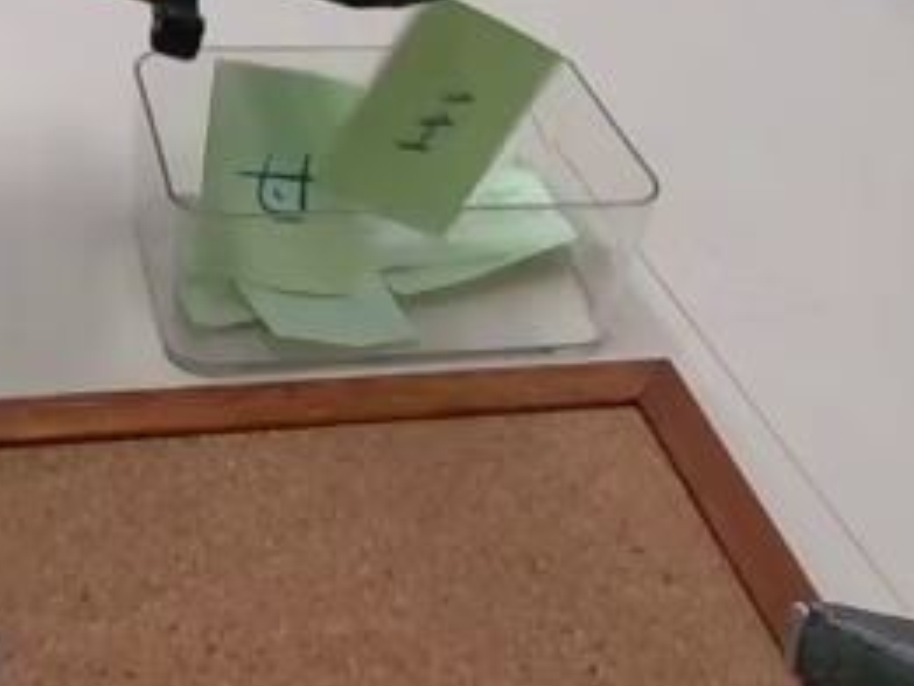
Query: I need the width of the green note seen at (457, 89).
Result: Best guess: 4.5 cm.
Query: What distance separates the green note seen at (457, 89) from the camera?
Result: Close to 41.1 cm.
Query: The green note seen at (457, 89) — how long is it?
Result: Probably 6.8 cm.
